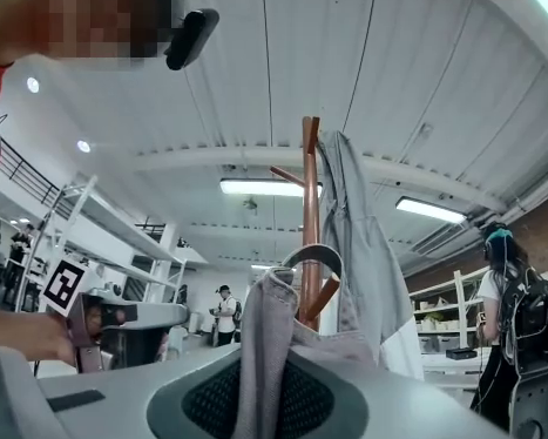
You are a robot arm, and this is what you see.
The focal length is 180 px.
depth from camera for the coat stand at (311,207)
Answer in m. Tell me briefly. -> About 0.35 m from the camera.
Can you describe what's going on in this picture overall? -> This is a wide-angle, low view of a bright, white-ceilinged indoor workspace, with a wooden stand holding grey clothing near the middle. White shelving stands on both sides, and a few people are around the room, including one at the right with a backpack. In the left foreground, a hand is at a device that has a black-and-white square marker on it.
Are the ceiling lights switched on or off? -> The ceiling lights are switched on.
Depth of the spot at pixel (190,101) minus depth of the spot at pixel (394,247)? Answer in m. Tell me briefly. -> About -2.06 m.
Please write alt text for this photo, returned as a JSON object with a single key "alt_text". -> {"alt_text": "Wide-angle view of grey clothing hanging on a wooden stand in a white-ceilinged workspace, with shelves and people in the background."}
